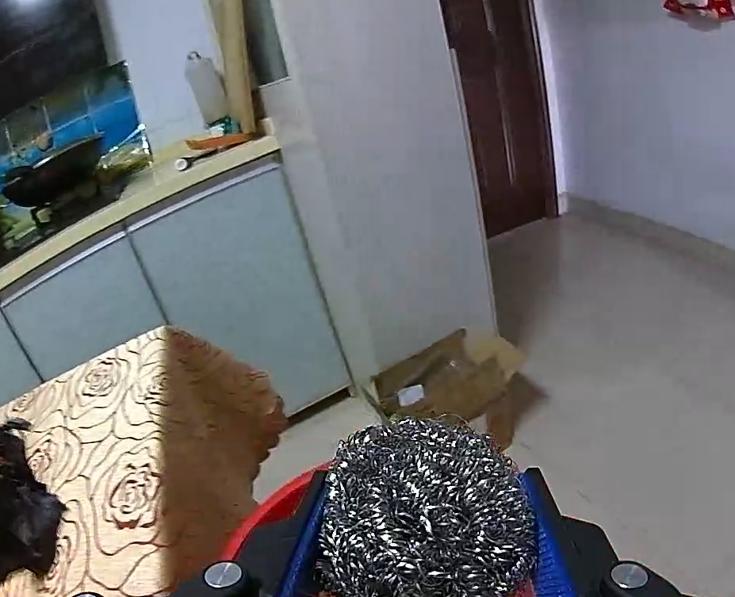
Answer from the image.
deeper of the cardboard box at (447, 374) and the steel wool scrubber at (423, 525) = The cardboard box.
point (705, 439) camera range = 0.947 m.
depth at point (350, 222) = 0.935 m.
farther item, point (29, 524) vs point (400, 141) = Point (400, 141).
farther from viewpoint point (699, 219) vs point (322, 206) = Point (699, 219).
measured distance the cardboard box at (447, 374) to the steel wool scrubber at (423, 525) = 1.017 m.
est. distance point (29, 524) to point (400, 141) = 0.886 m.
